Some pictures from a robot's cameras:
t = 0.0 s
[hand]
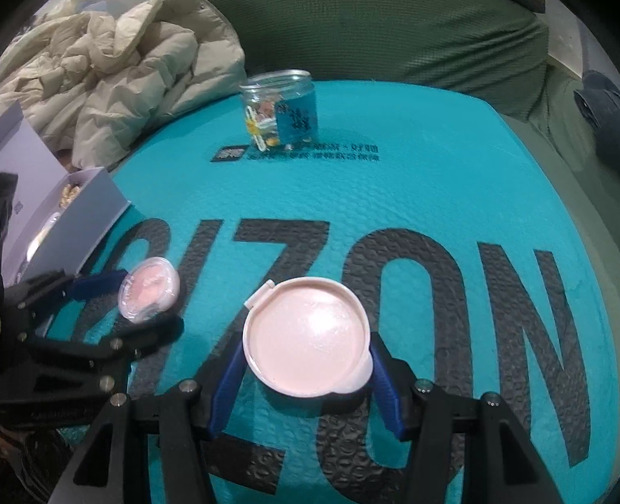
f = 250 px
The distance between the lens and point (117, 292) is 16.3 centimeters.
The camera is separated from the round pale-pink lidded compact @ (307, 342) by 10.8 centimeters.
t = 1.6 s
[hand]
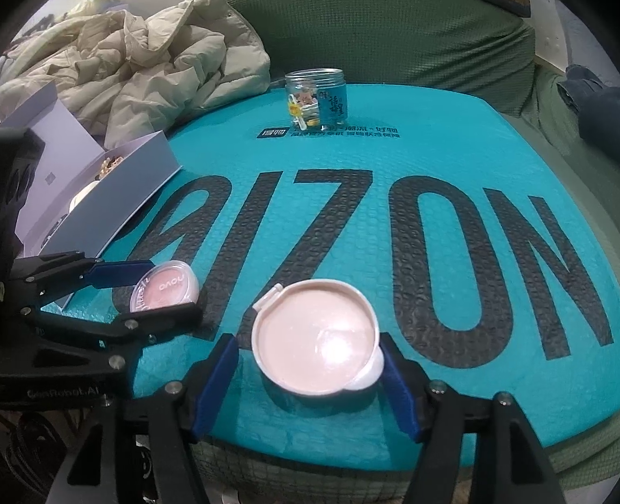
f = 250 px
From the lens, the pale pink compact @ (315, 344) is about 10.3 centimeters away.
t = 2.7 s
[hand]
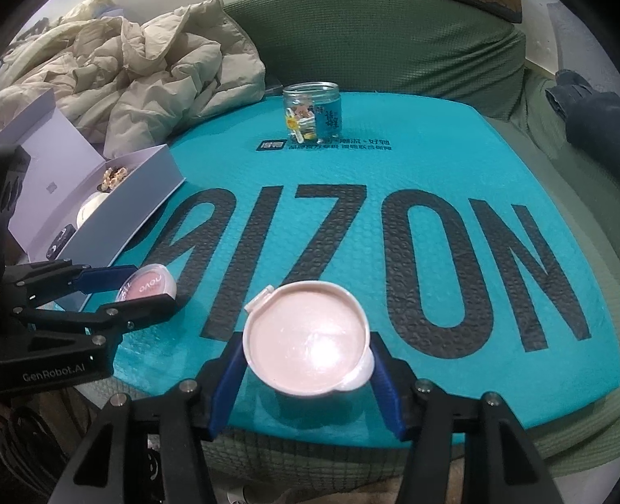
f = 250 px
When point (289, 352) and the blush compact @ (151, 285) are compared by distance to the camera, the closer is point (289, 352).
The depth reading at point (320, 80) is 52.1 centimeters.
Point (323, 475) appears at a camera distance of 11.1 centimeters.
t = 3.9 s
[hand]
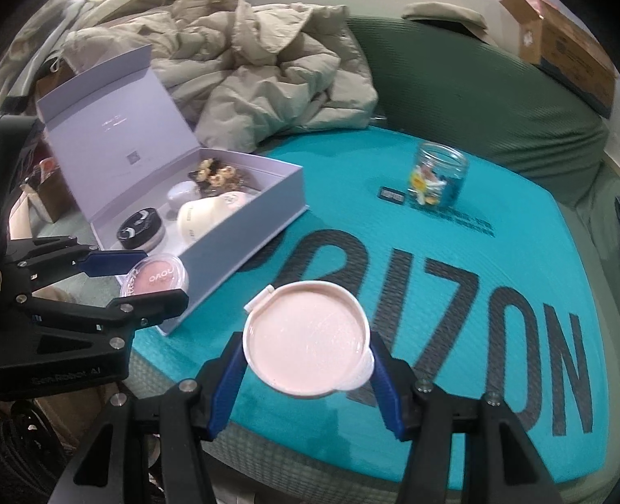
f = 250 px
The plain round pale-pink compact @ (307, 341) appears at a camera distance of 10.3 centimeters.
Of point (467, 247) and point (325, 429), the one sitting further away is point (467, 247).
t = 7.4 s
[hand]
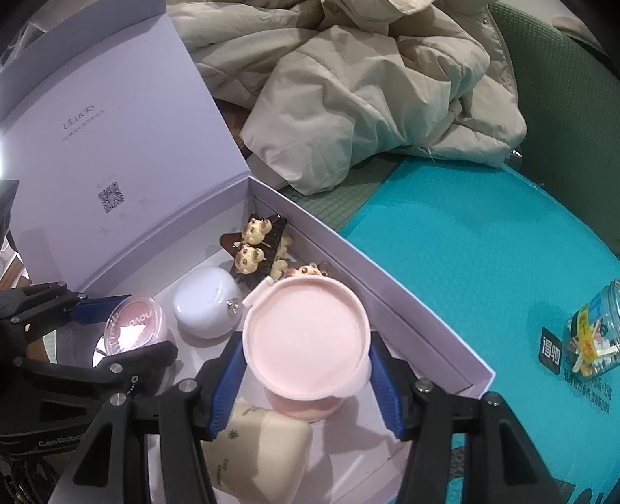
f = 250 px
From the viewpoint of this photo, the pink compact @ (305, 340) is 10.3 centimeters away.
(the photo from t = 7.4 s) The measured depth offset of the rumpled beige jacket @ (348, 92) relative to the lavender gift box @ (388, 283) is 7.7 centimeters.
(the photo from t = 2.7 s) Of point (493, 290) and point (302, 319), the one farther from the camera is point (493, 290).
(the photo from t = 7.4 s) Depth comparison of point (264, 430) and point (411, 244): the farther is point (411, 244).
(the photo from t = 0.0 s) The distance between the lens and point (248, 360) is 10.0 centimeters.
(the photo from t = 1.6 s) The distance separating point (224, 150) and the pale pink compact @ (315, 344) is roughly 28.5 centimeters.
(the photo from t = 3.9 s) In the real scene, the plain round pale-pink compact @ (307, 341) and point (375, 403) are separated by 10.5 centimeters, point to point.
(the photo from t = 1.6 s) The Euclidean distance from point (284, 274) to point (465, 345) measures 11.6 centimeters.
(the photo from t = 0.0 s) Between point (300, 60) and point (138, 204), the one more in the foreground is point (138, 204).
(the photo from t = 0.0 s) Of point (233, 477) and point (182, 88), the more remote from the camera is point (182, 88).
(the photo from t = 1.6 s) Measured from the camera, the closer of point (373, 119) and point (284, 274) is point (284, 274).
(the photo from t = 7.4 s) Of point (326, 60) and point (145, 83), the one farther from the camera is point (326, 60).
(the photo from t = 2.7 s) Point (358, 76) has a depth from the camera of 49.9 centimeters.
